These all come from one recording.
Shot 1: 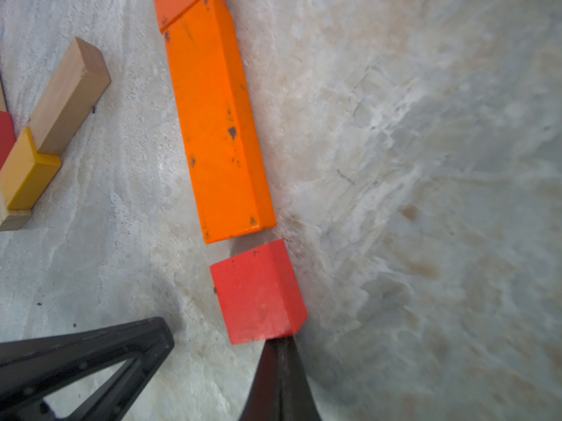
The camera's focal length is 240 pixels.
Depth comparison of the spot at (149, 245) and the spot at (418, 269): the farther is the spot at (149, 245).
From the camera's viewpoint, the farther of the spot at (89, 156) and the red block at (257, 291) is the spot at (89, 156).
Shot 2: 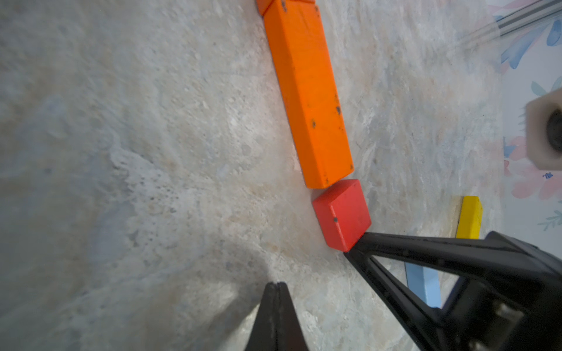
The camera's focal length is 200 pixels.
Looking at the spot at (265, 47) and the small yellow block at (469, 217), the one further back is the small yellow block at (469, 217).
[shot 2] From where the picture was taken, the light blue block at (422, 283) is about 6.7 in away.
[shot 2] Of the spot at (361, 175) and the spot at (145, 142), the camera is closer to the spot at (145, 142).
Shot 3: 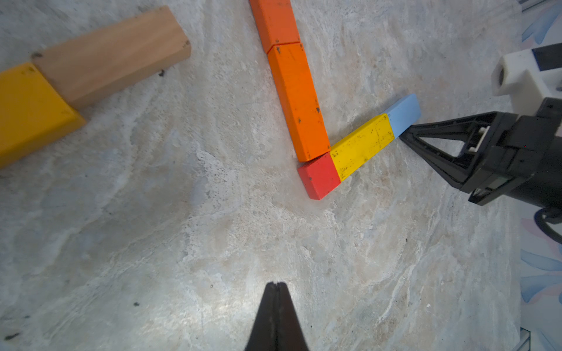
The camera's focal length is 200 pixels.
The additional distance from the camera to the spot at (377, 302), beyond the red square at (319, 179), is 2.2 in.
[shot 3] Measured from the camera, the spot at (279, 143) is 6.7 in away.
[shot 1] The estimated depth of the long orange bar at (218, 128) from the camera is 3.6 in.
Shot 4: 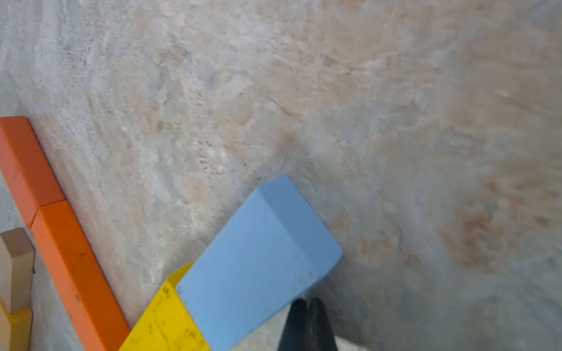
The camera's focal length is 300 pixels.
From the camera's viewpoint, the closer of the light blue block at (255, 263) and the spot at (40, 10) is the light blue block at (255, 263).
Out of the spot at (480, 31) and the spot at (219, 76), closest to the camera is the spot at (480, 31).
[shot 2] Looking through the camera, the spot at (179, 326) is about 3.1 in away.
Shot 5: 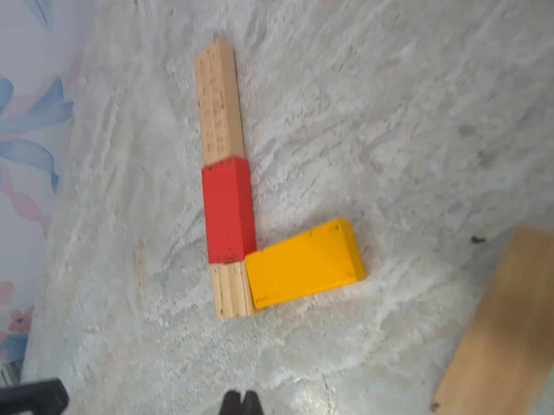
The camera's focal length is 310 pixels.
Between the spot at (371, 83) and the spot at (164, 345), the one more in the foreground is the spot at (371, 83).
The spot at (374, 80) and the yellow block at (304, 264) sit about 3.6 in from each other.
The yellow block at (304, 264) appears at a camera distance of 6.3 in.
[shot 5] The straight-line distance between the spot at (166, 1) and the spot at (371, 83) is 7.8 in.
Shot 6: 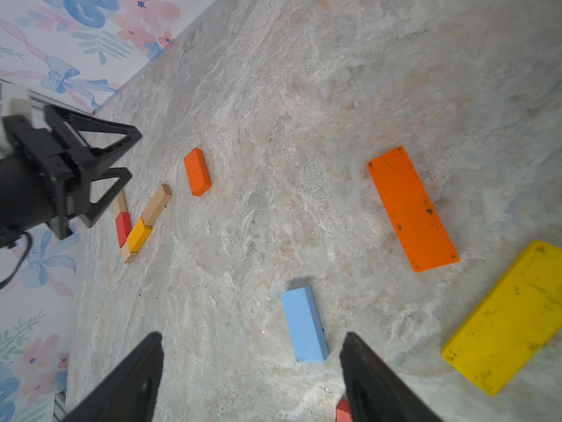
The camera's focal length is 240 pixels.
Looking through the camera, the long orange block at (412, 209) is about 7.7 in away.
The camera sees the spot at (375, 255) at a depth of 8.6 in.
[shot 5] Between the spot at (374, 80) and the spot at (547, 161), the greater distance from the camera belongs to the spot at (374, 80).
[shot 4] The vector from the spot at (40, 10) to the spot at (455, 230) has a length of 8.6 in.
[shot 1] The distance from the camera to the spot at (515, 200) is 2.6 in.
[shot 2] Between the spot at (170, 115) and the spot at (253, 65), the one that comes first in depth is the spot at (170, 115).
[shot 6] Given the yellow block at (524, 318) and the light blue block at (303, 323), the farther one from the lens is the light blue block.
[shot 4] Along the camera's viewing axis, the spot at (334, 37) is 3.0 in out.
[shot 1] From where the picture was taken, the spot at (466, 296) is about 2.8 in away.
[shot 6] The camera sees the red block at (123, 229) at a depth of 16.5 in.
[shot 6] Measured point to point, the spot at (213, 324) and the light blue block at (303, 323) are 5.5 in apart.
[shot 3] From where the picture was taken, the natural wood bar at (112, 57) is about 4.3 in away.
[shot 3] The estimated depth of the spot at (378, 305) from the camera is 9.0 in.
